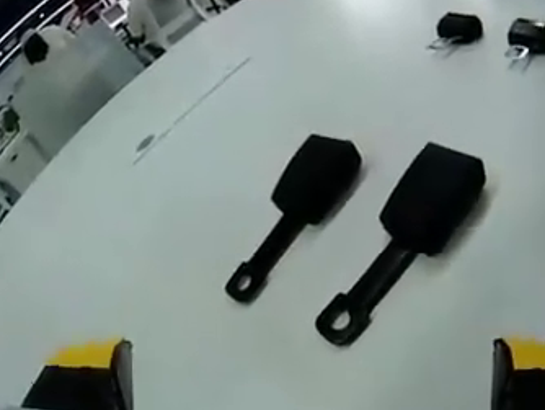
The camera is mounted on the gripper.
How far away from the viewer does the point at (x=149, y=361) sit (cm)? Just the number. 27.0
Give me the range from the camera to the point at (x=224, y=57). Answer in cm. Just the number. 68.7
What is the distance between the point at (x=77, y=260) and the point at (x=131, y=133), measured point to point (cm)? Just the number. 31.4
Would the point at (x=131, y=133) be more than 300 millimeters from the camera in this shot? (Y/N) Y
